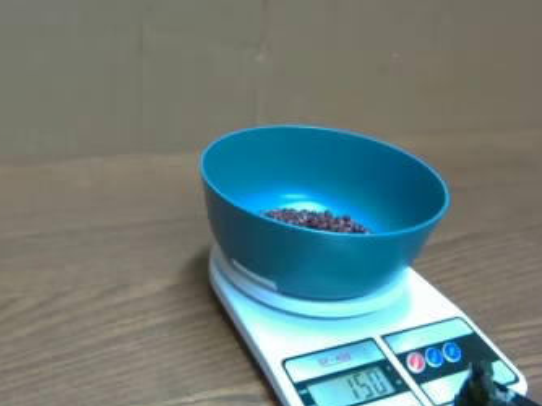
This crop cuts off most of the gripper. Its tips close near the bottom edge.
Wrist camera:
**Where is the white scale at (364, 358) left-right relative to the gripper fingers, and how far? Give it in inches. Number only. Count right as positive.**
3.8

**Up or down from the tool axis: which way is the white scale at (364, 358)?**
down

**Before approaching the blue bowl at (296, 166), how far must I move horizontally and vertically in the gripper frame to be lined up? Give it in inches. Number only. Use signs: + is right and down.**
[2.8, 3.4]

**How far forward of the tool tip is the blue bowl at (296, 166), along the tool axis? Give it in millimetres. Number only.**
342

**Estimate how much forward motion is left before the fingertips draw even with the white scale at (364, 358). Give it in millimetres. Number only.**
182

